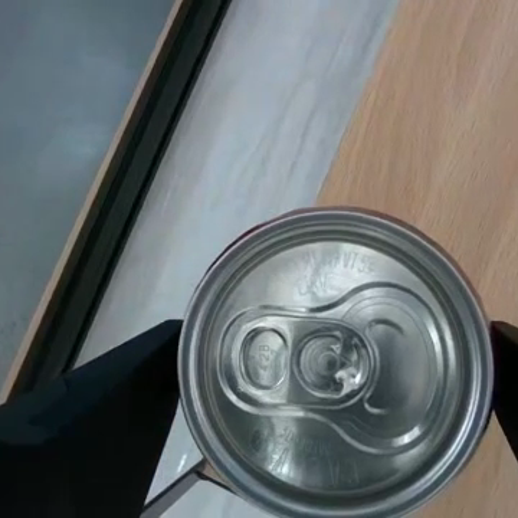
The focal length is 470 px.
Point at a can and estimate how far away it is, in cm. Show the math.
Pixel: (335, 366)
Endpoints: (179, 362), (492, 362)
Size in the image = 492 − 179 = 313 px
True size ≈ 5.2 cm
Distance = focal length × true size / size in the image = 470 × 5.2 / 313 = 7.8 cm
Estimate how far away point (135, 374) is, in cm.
8.0
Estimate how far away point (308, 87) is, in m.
0.271
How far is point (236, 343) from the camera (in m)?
0.081
